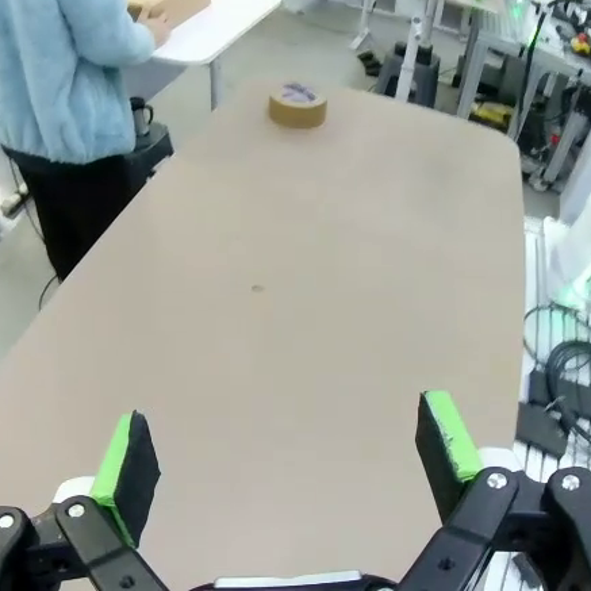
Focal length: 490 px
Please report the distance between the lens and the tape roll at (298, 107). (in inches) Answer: 32.6
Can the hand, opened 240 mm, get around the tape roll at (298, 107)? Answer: yep
